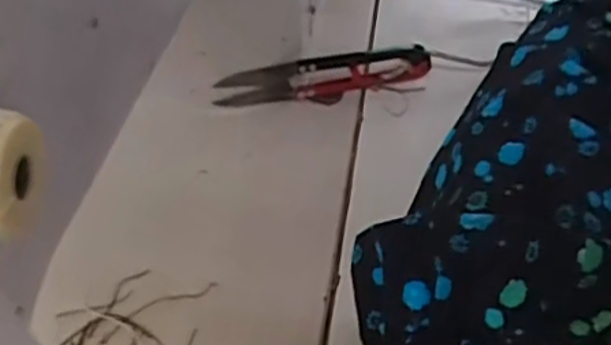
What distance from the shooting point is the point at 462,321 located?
0.244m

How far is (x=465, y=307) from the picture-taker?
0.805 feet

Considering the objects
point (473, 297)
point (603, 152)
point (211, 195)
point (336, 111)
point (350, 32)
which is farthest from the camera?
point (350, 32)

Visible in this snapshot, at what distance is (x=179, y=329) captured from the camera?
316 millimetres

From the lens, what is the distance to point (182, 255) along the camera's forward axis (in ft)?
1.103

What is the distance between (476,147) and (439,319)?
83 mm

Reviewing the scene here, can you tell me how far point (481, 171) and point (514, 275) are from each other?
53mm

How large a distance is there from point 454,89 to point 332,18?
0.074 metres

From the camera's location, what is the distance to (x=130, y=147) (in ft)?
1.155

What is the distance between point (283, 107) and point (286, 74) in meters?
0.018

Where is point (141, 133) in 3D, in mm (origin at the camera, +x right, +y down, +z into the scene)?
(-72, -17, 358)

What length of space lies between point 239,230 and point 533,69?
0.138m

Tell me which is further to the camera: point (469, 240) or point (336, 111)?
point (336, 111)

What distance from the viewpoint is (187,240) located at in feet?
1.119

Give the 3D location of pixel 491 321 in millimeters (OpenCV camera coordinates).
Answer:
(56, 45, 243)

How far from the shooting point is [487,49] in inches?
17.85

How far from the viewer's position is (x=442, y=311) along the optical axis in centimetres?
24.7

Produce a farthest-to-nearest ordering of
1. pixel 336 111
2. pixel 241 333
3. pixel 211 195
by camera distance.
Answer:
pixel 336 111 > pixel 211 195 > pixel 241 333

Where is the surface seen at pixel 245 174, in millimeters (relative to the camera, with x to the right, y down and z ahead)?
(-28, 1, 371)

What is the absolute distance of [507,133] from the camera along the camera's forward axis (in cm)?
29.6

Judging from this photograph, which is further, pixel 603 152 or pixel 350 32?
pixel 350 32

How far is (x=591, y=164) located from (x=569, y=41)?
0.191 ft

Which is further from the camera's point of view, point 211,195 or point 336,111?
point 336,111
